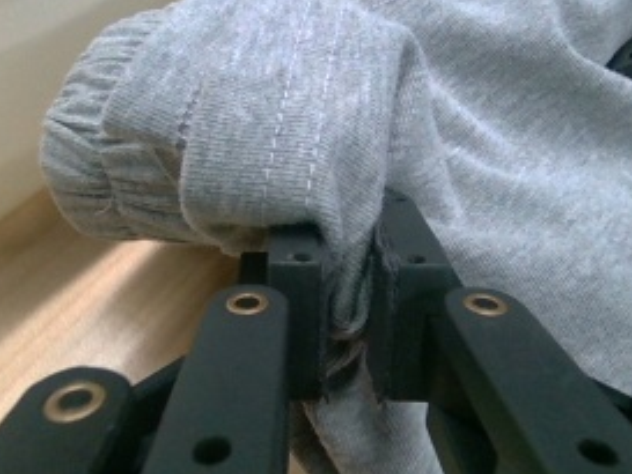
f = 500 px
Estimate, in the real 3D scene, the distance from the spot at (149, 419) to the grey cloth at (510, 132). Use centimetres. Roughly 13.3 cm
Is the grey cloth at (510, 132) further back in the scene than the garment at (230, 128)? Yes
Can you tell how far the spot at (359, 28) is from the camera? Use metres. Roughly 0.106 m
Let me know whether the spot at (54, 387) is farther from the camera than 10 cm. No
